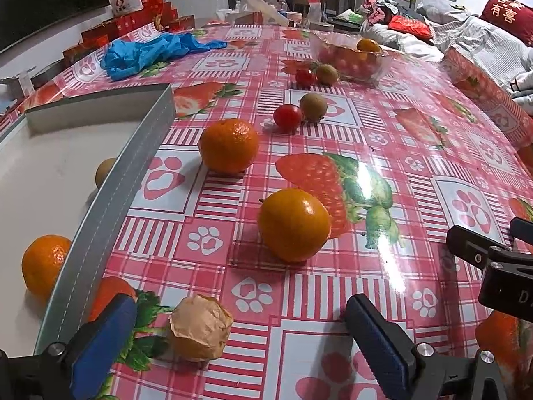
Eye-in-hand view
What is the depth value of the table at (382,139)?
It's roughly 19.4 cm from the lens.
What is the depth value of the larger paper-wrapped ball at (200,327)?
It's roughly 8.9 cm from the lens.
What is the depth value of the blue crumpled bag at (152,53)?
It's roughly 31.0 cm from the lens.
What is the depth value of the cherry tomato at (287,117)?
It's roughly 18.6 cm from the lens.
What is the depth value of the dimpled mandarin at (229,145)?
It's roughly 14.7 cm from the lens.
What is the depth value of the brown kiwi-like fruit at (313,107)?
It's roughly 19.4 cm from the lens.
